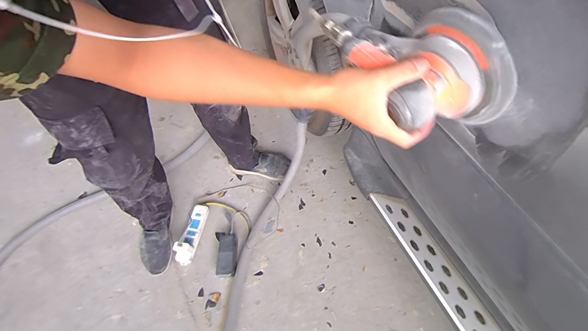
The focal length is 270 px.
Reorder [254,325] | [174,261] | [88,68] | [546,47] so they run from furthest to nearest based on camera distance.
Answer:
[174,261], [254,325], [88,68], [546,47]

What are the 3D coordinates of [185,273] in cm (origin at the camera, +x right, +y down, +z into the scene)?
(-37.2, 37.4, 94.3)

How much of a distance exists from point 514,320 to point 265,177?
80.6cm

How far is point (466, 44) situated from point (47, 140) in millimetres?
1747

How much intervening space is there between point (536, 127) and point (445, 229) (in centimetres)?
33.8

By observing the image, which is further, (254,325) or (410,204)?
(254,325)

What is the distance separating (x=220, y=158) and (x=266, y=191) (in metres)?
0.26

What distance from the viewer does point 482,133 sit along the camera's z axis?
0.35m

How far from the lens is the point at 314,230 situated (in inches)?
38.37

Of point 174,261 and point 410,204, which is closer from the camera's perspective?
point 410,204

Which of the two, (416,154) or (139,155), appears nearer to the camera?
(416,154)

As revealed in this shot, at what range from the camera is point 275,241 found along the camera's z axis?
94.7 cm

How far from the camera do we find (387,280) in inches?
35.30

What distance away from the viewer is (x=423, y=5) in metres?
0.35

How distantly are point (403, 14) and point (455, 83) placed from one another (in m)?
0.16

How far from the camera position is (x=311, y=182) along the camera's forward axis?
1058mm

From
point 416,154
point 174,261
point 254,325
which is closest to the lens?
point 416,154

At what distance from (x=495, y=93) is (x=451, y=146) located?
0.442ft

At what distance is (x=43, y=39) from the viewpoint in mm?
230

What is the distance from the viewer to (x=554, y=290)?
0.34m

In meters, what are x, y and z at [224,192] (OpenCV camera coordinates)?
(-0.271, 0.104, 1.058)

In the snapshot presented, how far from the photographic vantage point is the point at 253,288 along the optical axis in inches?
35.60

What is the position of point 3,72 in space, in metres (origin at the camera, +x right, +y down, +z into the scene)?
(-0.249, -0.080, 0.235)
